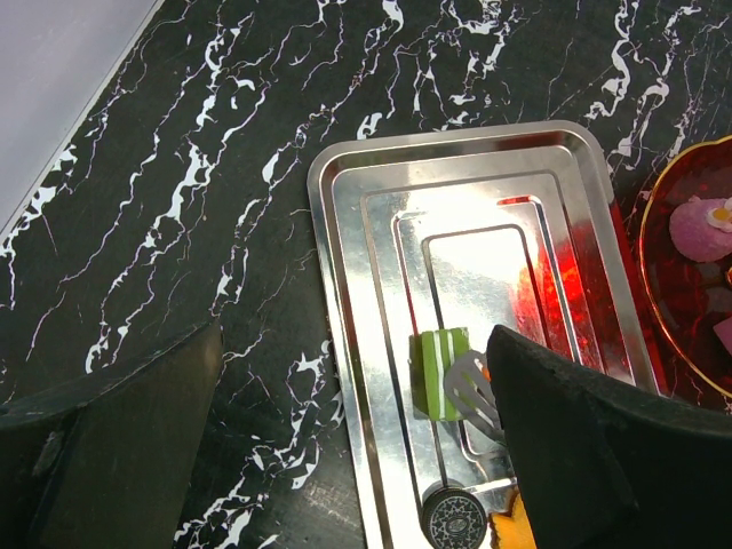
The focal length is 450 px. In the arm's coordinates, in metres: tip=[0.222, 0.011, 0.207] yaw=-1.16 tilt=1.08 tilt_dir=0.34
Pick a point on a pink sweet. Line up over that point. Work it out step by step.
Pink sweet: at (700, 240)
Spot straight below the gripper: (323, 353)
Gap right in the picture ≈ 0.308 m
Gap up in the picture ≈ 0.094 m
Picture right, in the arm's axes = (cos(yaw), sin(yaw)) = (cos(-1.16), sin(-1.16)) = (0.399, -0.917)
Picture up, in the arm's axes = (-sin(yaw), cos(yaw)) = (0.917, 0.399)
Move = gap right × picture right + gap up × picture up = 0.308 × (0.399, -0.917) + 0.094 × (0.917, 0.399) = (0.209, -0.245) m
New position = tip + move = (0.222, 0.011) + (0.209, -0.245) = (0.431, -0.234) m
Distance to move = √(0.209² + (-0.245)²) = 0.322 m
Lined up to begin with (within 0.02 m)? 0.322 ≥ 0.02, so no
